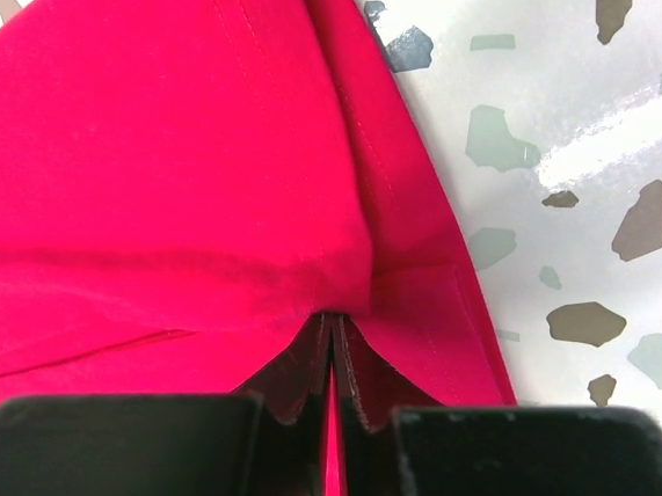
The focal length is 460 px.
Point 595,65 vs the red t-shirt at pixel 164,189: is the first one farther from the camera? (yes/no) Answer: No.
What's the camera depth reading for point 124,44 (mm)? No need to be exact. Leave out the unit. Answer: 137
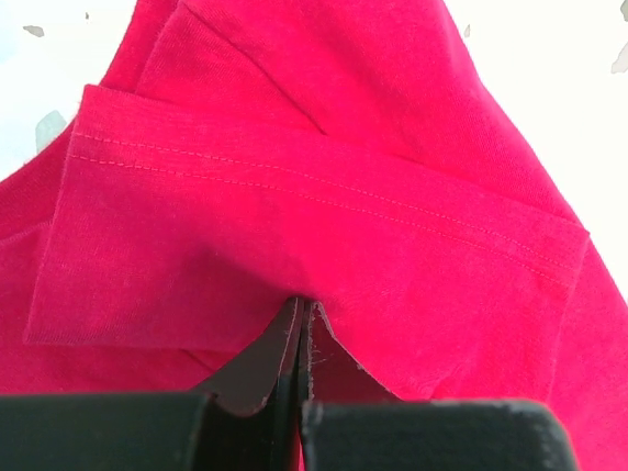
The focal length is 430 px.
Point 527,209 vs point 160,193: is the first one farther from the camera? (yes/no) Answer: Yes.
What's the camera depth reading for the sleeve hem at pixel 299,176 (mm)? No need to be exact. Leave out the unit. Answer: 142
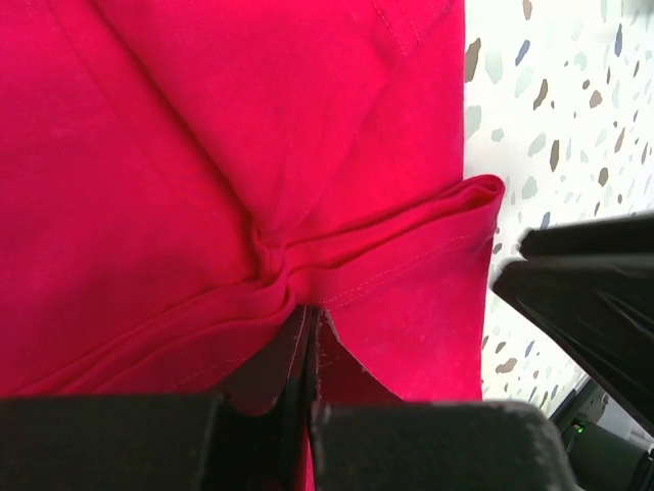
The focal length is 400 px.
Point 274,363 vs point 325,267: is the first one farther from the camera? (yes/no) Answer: No.
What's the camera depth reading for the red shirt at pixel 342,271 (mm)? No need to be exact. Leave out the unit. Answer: 144
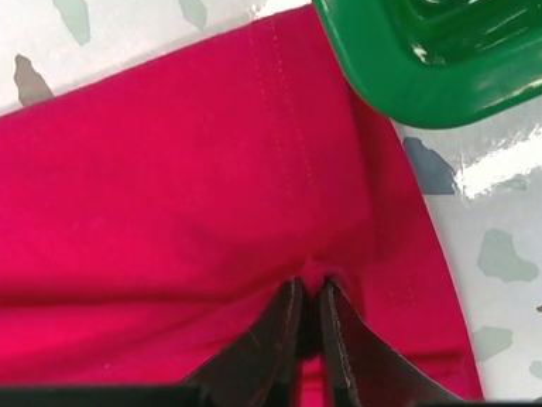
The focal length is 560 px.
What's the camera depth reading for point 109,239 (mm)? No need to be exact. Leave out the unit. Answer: 186
